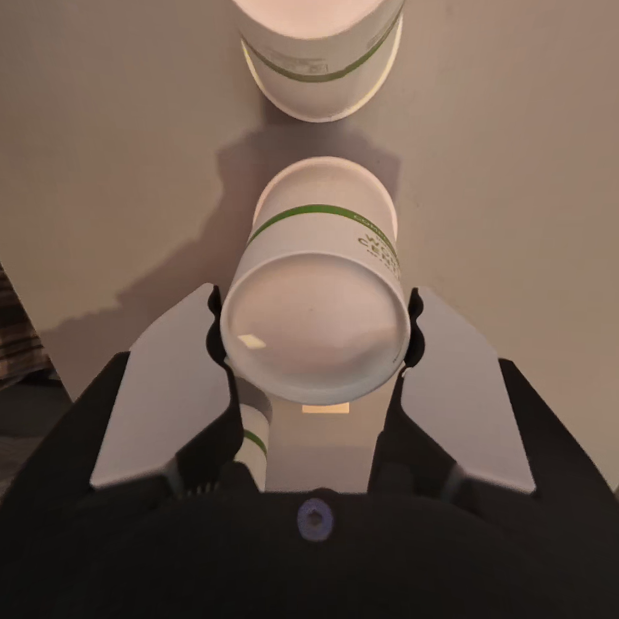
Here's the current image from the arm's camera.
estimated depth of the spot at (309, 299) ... 10 cm
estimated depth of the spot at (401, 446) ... 7 cm
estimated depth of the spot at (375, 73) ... 16 cm
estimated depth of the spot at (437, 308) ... 11 cm
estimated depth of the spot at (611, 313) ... 24 cm
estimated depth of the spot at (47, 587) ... 5 cm
